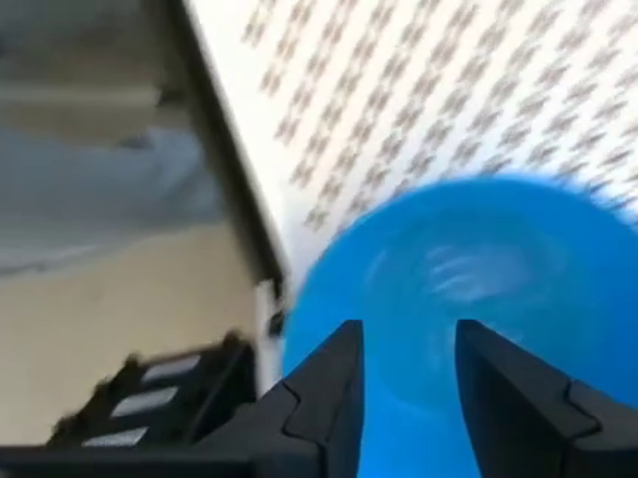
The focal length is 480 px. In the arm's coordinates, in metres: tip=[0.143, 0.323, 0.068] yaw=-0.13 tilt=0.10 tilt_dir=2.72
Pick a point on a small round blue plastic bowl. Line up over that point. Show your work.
Small round blue plastic bowl: at (498, 250)
Spot straight below the gripper: (423, 261)
Gap right in the image ≈ 0.026 m
Gap up in the image ≈ 0.004 m
Image right, in the arm's axes = (cos(yaw), sin(yaw)) = (cos(-0.13), sin(-0.13)) = (0.992, -0.130)
Image up, in the arm's axes = (-sin(yaw), cos(yaw)) = (0.130, 0.992)
Move = gap right × image right + gap up × image up = 0.026 × (0.992, -0.130) + 0.004 × (0.130, 0.992) = (0.026, 0.001) m
New position = tip + move = (0.143, 0.323) + (0.026, 0.001) = (0.169, 0.324) m
Length of the move = √(0.026² + 0.001²) = 0.026 m
Lined up before the move (within 0.02 m)? 0.026 ≥ 0.02, so no
